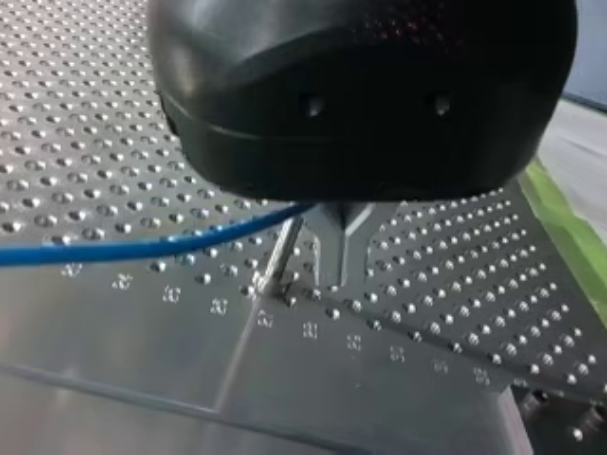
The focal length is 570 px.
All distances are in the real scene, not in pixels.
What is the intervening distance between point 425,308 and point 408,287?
0.016 m

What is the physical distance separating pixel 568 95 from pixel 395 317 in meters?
0.730

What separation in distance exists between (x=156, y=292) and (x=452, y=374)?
0.428ft

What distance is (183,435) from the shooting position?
0.181 m

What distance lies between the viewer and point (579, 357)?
11.52 inches

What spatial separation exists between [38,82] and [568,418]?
33.4cm

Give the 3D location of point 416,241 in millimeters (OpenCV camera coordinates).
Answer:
(66, 8, 336)

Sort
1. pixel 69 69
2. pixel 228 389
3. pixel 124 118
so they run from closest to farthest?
pixel 228 389 < pixel 124 118 < pixel 69 69

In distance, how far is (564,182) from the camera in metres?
0.518

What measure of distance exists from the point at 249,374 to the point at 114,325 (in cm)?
5.3

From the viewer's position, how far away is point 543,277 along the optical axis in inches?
13.80

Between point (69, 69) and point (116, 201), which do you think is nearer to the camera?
point (116, 201)

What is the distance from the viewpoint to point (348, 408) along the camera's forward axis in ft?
0.699

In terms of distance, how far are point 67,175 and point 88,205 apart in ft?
0.086

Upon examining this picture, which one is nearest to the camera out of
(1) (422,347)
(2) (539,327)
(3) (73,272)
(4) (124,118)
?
(3) (73,272)

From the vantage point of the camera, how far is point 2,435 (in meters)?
0.162

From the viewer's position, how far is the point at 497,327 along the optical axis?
0.291 metres

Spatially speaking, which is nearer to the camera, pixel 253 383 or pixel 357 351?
pixel 253 383

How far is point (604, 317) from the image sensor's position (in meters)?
0.335

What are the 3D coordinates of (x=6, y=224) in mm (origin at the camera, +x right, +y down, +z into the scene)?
(-122, -1, 236)

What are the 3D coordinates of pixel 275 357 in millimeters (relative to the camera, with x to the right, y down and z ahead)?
(-11, 51, 223)

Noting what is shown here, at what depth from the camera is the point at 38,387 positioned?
17.9cm
